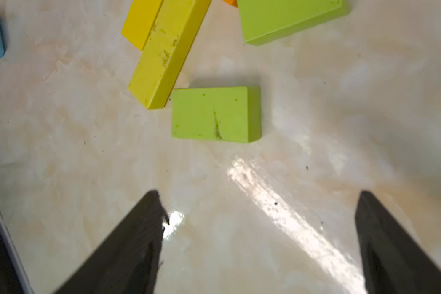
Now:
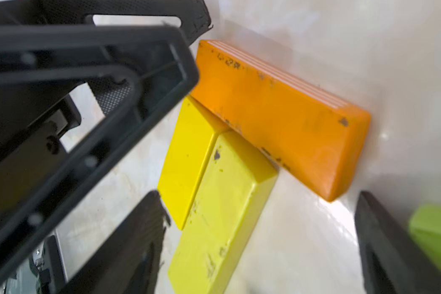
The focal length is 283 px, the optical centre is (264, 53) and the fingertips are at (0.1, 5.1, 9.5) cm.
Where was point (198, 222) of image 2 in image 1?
[157, 35]
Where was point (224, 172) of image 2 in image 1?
out of view
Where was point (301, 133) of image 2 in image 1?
out of view
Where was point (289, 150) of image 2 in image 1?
out of view
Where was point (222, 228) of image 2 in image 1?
[175, 27]
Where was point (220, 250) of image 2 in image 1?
[173, 42]
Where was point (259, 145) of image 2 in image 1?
out of view
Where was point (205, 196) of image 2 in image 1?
[163, 15]
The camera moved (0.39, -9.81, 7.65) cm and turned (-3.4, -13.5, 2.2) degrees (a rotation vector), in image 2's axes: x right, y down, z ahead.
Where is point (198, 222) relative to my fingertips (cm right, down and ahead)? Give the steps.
Same point in image 1: (157, 35)
Lens distortion: small
Corrected for the turn = (157, 35) rotated by (3.4, 13.5, -2.2) degrees = (227, 22)
Shift in y = 22 - 222 = -200 px
Pixels from centre = 22 - 53 = -31 px
Depth = (focal length * move down - pixels from centre * move ahead) / shift = (283 * (-9.81) - (-31) * 7.65) / (-200) = (-2776.23 - (-237.15)) / (-200) = -2539.08 / (-200) = 12.7 cm
Right of the camera: about -3.0 cm
Down from the camera: about 7.1 cm
From the fingertips = (right, down, depth) - fingertips = (-3.0, 7.1, 12.7) - (0.1, 5.1, 9.5) = (-3.1, 2.0, 3.2) cm
Would the fingertips close on that exact spot? no
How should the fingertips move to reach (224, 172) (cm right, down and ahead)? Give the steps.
Same point in image 1: out of view, so can't triangulate
Estimated depth: about 12.4 cm
Right of the camera: about -1.8 cm
Down from the camera: about 4.9 cm
From the fingertips = (right, down, depth) - fingertips = (-1.8, 4.9, 12.4) - (0.1, 5.1, 9.5) = (-1.9, -0.2, 2.9) cm
Would the fingertips close on that exact spot? no
